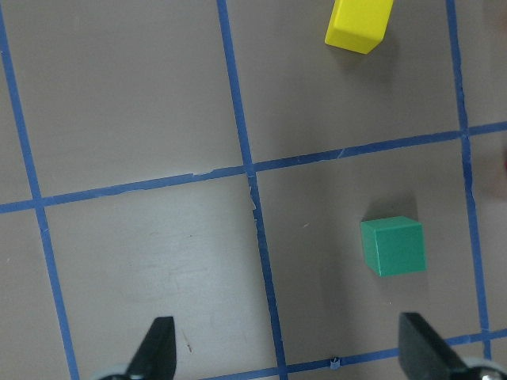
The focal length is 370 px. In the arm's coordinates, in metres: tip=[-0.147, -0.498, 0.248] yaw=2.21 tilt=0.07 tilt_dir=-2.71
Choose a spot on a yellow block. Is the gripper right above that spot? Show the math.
Yellow block: at (358, 24)
Where the gripper would land: (265, 233)
Error right in the image ≈ 0.090 m
Error up in the image ≈ 0.206 m
Image right, in the arm's axes = (cos(yaw), sin(yaw)) = (cos(2.21), sin(2.21)) = (-0.597, 0.803)
Image up, in the arm's axes = (-sin(yaw), cos(yaw)) = (-0.803, -0.597)
Move = error right × image right + error up × image up = 0.090 × (-0.597, 0.803) + 0.206 × (-0.803, -0.597) = (-0.219, -0.051) m
Target = tip + move = (-0.147, -0.498) + (-0.219, -0.051) = (-0.366, -0.549) m
Distance to move = √((-0.219)² + (-0.051)²) = 0.225 m
Lined up (within 0.02 m)? 0.225 ≥ 0.02, so no
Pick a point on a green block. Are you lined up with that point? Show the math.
Green block: at (394, 246)
Where the gripper would land: (265, 233)
Error right in the image ≈ 0.124 m
Error up in the image ≈ -0.007 m
Image right, in the arm's axes = (cos(yaw), sin(yaw)) = (cos(2.21), sin(2.21)) = (-0.597, 0.803)
Image up, in the arm's axes = (-sin(yaw), cos(yaw)) = (-0.803, -0.597)
Move = error right × image right + error up × image up = 0.124 × (-0.597, 0.803) + (-0.007) × (-0.803, -0.597) = (-0.068, 0.104) m
Target = tip + move = (-0.147, -0.498) + (-0.068, 0.104) = (-0.215, -0.394) m
Distance to move = √((-0.068)² + 0.104²) = 0.124 m
Lined up (within 0.02 m)? 0.124 ≥ 0.02, so no
